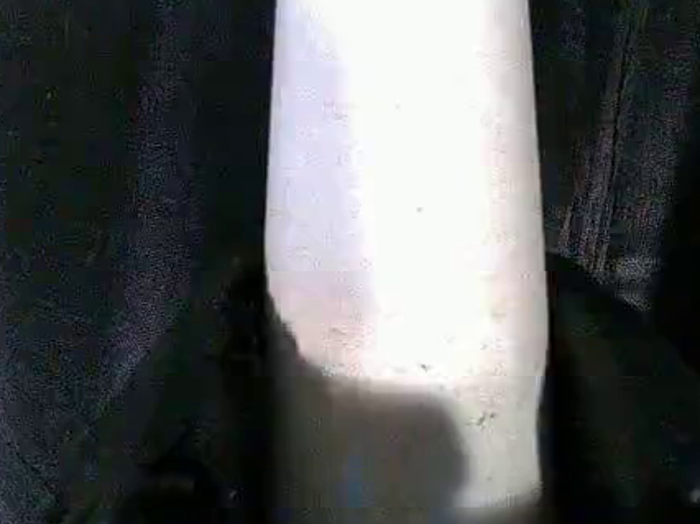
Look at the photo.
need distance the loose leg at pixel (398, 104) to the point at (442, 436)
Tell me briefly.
My estimate is 1.7 inches.
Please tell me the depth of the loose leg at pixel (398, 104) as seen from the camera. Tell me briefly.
The loose leg at pixel (398, 104) sits about 3.5 inches away.
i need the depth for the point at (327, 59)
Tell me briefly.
Maybe 3.6 inches.
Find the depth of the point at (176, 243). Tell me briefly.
About 5.6 inches from the camera.
